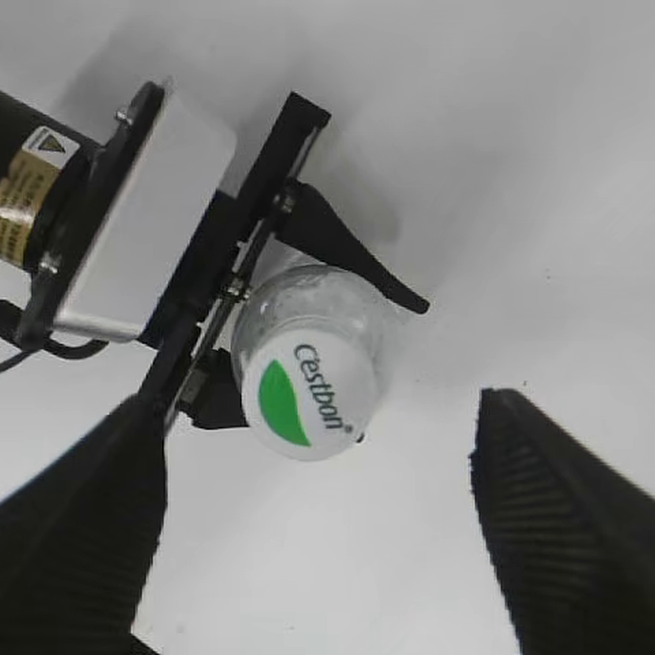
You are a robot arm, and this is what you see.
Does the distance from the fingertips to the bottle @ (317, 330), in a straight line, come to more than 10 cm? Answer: No
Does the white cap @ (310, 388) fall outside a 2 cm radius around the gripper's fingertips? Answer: Yes
